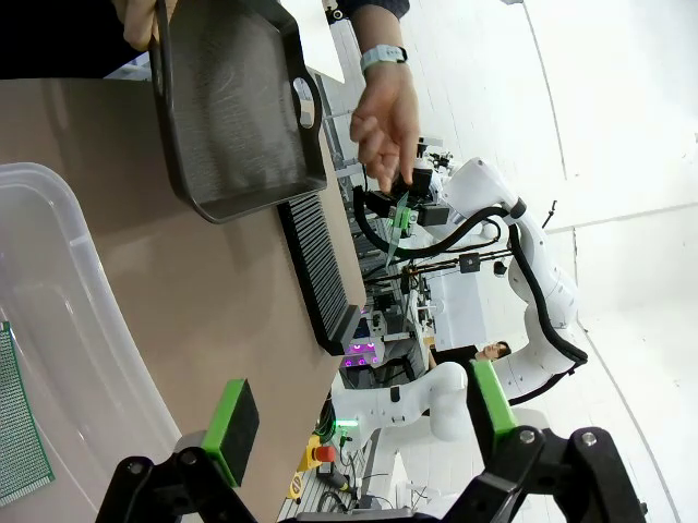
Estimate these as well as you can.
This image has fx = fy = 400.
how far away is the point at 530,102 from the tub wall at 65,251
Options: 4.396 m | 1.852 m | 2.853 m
4.396 m
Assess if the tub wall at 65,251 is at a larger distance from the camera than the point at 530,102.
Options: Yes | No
No
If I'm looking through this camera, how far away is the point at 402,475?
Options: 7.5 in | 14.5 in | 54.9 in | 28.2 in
54.9 in
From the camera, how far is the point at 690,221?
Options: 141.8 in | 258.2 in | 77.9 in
141.8 in
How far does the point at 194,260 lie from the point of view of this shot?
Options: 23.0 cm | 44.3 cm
44.3 cm
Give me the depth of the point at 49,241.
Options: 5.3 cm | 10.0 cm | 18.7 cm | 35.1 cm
18.7 cm
